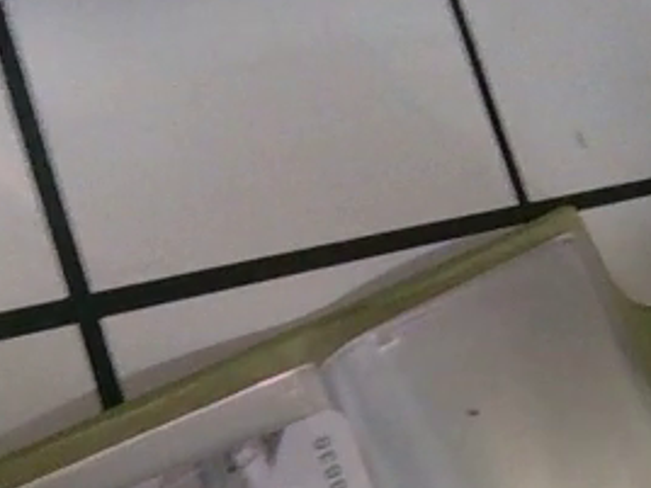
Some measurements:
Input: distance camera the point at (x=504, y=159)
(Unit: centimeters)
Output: 20.2cm
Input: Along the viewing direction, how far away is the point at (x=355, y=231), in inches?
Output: 6.8in
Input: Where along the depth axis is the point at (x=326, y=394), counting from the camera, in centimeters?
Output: 14.8cm
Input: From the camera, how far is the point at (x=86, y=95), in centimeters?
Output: 14.9cm
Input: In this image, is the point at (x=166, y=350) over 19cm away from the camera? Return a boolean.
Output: false
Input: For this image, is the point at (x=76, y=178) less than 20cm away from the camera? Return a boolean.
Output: true
